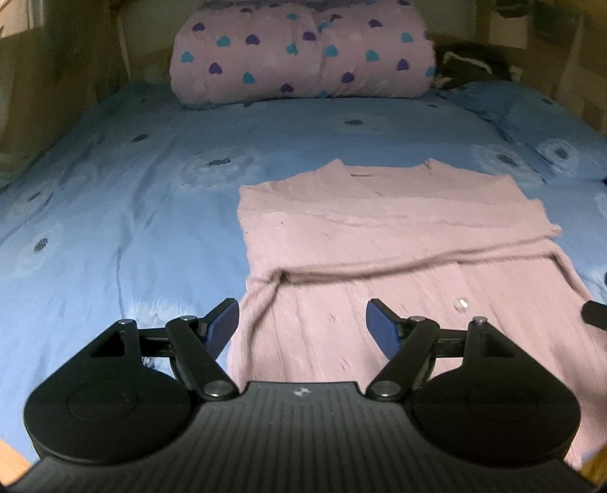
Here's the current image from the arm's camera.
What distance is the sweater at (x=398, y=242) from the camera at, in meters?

The camera is 0.291 m from the sweater at (x=398, y=242).

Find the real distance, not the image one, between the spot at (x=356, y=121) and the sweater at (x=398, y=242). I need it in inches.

Looks like 19.2 in.

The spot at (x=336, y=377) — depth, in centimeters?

That's 19.4 cm.

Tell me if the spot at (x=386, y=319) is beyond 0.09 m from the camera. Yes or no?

Yes

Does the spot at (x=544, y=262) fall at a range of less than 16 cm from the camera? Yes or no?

No

